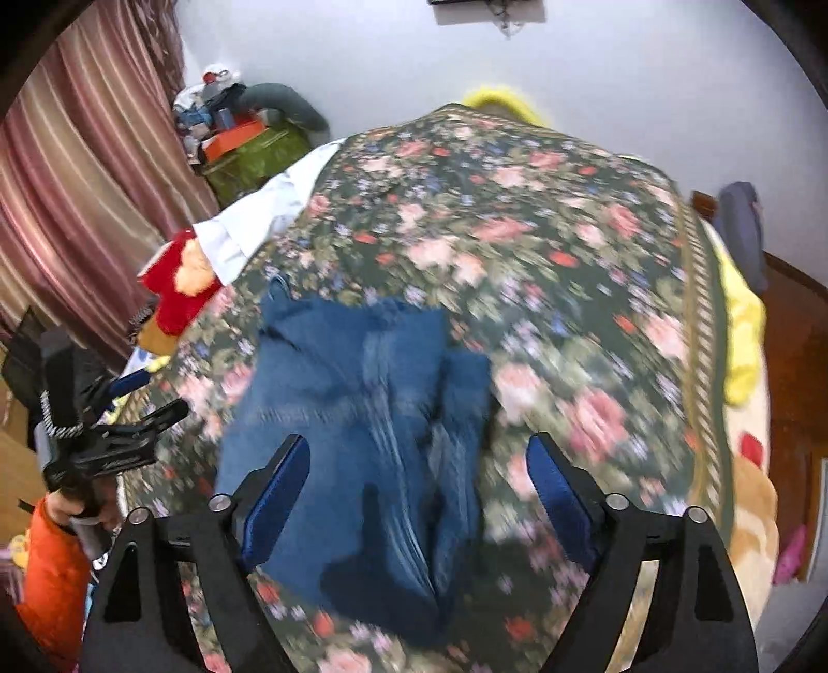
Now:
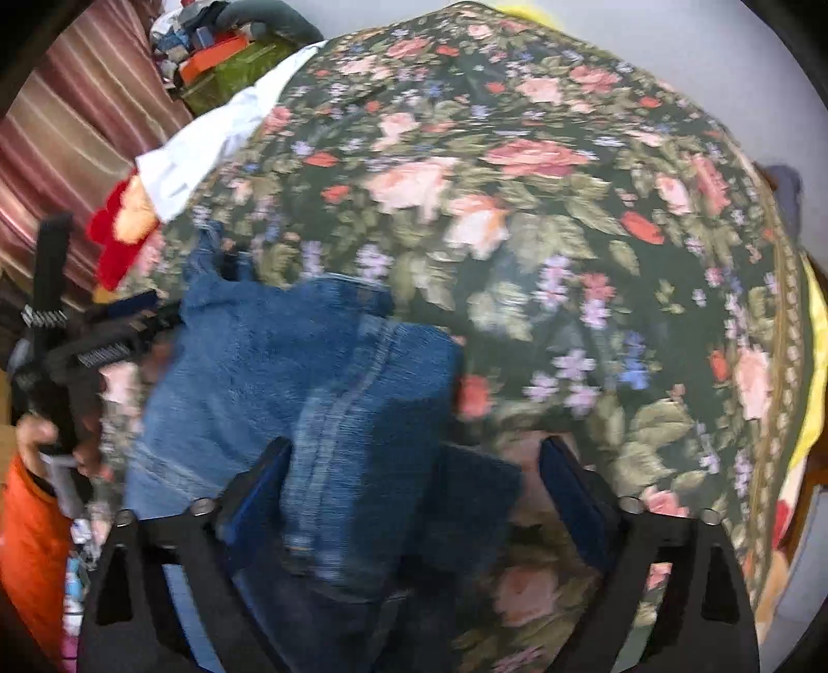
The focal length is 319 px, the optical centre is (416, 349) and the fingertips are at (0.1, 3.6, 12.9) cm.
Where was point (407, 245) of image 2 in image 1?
[434, 285]
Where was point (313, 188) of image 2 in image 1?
[366, 256]
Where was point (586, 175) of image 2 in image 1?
[529, 236]
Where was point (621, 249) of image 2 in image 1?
[548, 272]
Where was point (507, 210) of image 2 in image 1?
[485, 262]
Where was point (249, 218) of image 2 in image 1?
[313, 277]
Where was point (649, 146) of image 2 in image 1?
[574, 208]
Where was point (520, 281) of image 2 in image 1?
[495, 295]
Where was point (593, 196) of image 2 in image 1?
[532, 247]
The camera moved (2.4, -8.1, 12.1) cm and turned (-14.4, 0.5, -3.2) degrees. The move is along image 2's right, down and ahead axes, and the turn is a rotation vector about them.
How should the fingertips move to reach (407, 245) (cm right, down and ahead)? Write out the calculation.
In image 1: (434, 285)
Lens distortion: too large to triangulate
Estimated depth ≈ 15.9 cm
Right of the camera = (x - centre x) · depth / focal length = (407 - 416) · 15.9 / 319 = -0.4 cm
Down from the camera = (y - centre y) · depth / focal length = (245 - 349) · 15.9 / 319 = -5.2 cm
From the fingertips = (right, down, depth) - fingertips = (-0.4, -5.2, 15.9) - (0.1, 3.6, 12.9) = (-0.5, -8.8, 3.0) cm
Between the fingers? no
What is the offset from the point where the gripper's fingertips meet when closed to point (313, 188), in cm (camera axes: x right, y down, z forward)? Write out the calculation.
In image 1: (366, 256)
Lens distortion: too large to triangulate
Estimated depth ≈ 21.0 cm
Right of the camera ≈ -7.8 cm
Down from the camera ≈ -12.1 cm
From the fingertips = (right, down, depth) - fingertips = (-7.8, -12.1, 21.0) - (0.1, 3.6, 12.9) = (-7.9, -15.7, 8.1) cm
Between the fingers? no
